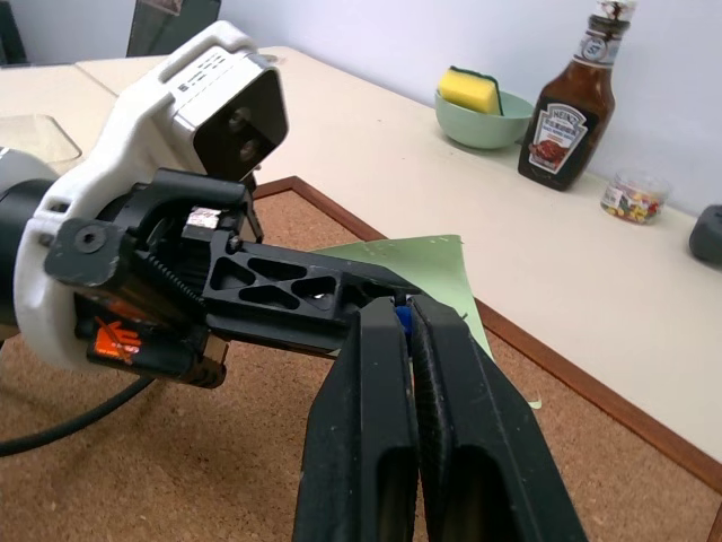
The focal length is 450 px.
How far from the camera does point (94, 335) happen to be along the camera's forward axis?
4.87 inches

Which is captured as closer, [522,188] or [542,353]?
[542,353]

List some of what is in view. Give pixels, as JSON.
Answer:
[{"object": "note", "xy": [434, 265]}]

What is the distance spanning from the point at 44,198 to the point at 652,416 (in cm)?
34.2

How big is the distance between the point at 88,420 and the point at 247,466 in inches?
3.37

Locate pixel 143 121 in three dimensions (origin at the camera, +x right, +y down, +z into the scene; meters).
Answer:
(-0.069, -0.049, 0.143)

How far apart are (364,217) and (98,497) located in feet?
1.074

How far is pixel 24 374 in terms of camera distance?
24.1 cm

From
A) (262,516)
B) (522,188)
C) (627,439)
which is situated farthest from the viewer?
(522,188)

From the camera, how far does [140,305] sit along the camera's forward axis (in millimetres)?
103

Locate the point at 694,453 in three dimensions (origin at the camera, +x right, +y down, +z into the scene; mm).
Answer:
(198, 107, 253)

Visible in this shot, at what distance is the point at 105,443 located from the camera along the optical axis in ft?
0.709

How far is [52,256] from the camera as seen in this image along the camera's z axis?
0.092 meters

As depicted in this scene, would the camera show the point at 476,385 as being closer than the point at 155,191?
Yes

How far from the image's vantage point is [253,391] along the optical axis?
251 millimetres

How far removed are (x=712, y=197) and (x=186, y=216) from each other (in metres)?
0.642

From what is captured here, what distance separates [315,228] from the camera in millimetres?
403

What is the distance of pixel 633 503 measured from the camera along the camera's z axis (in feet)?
0.739
